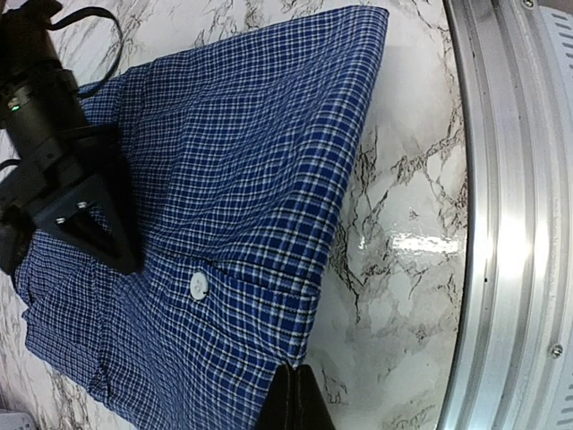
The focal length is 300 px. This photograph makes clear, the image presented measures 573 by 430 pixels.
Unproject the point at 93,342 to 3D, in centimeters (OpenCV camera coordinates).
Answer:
(-18.4, 11.2, 22.3)

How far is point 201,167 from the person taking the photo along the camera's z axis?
7.89 inches

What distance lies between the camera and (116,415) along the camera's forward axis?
234 mm

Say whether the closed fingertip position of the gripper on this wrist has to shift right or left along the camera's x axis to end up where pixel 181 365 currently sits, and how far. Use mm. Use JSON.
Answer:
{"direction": "left", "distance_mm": 69}

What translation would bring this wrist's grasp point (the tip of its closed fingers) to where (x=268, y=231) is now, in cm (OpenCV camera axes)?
(-1.1, -4.9, 3.7)

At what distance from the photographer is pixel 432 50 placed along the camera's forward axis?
0.583ft

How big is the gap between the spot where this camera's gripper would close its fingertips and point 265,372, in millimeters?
36

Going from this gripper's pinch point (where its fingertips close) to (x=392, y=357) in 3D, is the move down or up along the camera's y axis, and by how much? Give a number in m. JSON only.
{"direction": "down", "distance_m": 0.034}

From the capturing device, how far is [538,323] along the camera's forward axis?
5.73 inches

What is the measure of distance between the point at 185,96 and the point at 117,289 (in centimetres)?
16.6

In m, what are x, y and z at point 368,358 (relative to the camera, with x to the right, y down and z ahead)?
(0.049, 0.088, 0.176)

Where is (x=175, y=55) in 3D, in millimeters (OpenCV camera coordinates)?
(-97, -138, 214)

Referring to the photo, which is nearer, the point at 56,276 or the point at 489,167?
the point at 489,167

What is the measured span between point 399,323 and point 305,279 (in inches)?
3.52

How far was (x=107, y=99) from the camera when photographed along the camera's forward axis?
22.9 centimetres

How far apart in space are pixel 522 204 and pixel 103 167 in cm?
27.0

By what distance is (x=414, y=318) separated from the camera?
0.560 feet

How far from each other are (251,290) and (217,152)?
10.8cm

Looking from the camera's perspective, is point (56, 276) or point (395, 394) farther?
point (56, 276)

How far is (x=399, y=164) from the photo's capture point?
0.592ft

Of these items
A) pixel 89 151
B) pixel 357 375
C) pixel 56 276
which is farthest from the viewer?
pixel 56 276

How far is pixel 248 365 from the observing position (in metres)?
0.129

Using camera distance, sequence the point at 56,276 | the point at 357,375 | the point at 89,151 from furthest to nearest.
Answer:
the point at 56,276 > the point at 357,375 > the point at 89,151

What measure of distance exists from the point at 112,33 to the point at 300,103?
308mm

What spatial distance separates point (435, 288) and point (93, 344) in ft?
0.942

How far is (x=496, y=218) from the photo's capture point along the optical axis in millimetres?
161

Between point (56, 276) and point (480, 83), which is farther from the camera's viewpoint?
point (56, 276)
